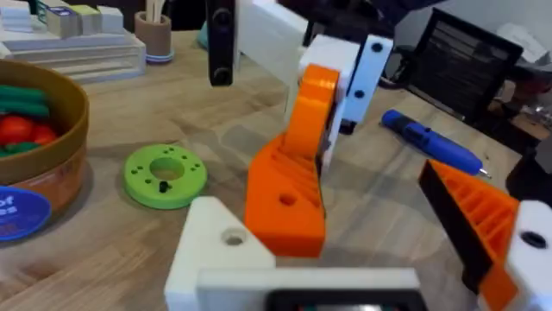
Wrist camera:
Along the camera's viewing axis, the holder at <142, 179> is 32.6 cm out.
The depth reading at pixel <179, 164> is 36.3 cm.
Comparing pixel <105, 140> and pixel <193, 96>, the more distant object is pixel <193, 96>.
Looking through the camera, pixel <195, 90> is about 53.5 cm away.
